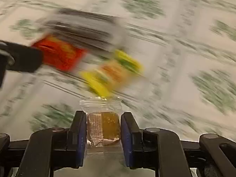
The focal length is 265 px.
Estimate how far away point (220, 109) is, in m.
0.19
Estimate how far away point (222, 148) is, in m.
0.08
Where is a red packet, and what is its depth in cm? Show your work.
Position in the image: (60, 54)
Edge pixels: (34, 43), (77, 62)
Size in pixels = √((77 - 34)² + (62 - 43)²) = 47 px
Actual size ≈ 4.2 cm
Distance from the camera = focal length · actual size / size in pixels = 265 · 4.2 / 47 = 23.7 cm
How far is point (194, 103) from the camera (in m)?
0.20
